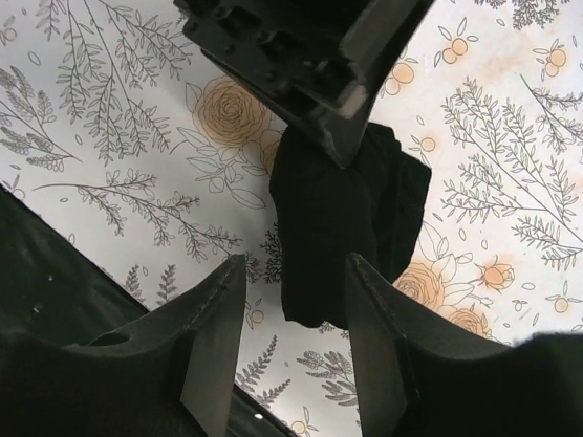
Prompt: Does the ray from the fingers go within 2.4 cm of the black fabric seen at (363, 208)?
Response: No.

Prompt: Along the tool's pointing axis, how far past the tip is the black fabric seen at (363, 208)?
Response: Approximately 4.2 cm.

